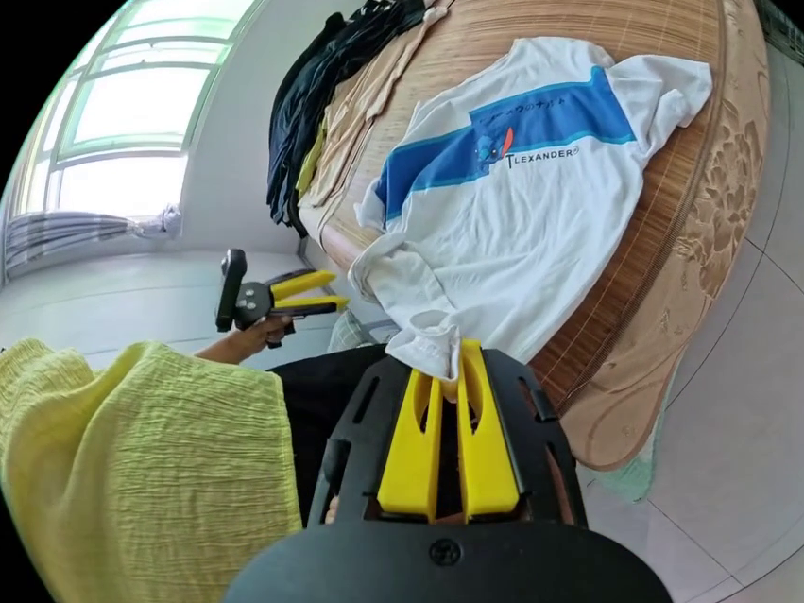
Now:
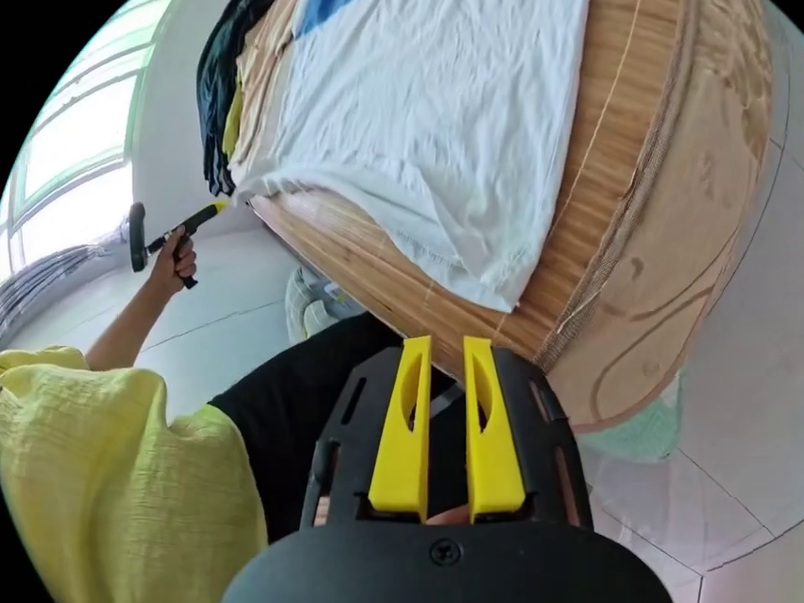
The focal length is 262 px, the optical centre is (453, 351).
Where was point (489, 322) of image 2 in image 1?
hidden
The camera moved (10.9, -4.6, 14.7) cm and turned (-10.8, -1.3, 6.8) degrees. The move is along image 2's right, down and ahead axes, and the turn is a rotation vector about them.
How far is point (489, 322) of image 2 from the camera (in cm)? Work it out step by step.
Match in image 1: hidden, so can't triangulate
Depth ≈ 19.8 cm
